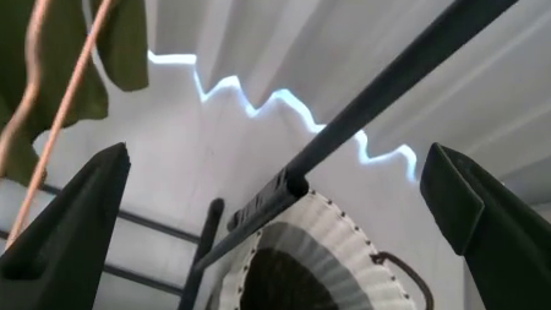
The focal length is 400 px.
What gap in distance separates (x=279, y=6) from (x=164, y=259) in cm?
69.7

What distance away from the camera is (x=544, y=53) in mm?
862

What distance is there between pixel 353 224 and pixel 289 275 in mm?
324

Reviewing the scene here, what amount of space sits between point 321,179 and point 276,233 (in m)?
0.412

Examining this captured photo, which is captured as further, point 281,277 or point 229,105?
point 229,105

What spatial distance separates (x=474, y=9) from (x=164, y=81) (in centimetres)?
111.0

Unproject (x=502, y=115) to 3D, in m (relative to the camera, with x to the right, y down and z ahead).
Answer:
(0.580, -0.100, 1.054)

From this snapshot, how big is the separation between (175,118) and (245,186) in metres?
0.295

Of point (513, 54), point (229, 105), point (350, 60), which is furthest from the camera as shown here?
point (229, 105)

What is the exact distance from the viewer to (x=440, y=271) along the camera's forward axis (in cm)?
130.2

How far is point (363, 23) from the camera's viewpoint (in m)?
0.939

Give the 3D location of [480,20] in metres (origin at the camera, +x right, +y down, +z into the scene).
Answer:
(0.103, -0.068, 0.208)

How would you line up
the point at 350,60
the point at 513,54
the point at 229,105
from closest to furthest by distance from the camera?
1. the point at 513,54
2. the point at 350,60
3. the point at 229,105

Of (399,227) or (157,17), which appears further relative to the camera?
(399,227)

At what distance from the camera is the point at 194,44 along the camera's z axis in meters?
1.178

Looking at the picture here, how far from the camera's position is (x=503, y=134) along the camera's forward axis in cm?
111.7

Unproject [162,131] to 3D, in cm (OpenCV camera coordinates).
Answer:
(-33.4, -6.9, 115.4)

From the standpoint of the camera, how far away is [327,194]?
1256 mm

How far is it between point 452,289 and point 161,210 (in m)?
0.952

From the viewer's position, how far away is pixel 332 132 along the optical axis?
1.120 ft

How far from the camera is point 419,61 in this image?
245 millimetres

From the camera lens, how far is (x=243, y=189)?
3.845 ft

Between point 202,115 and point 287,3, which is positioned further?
point 202,115
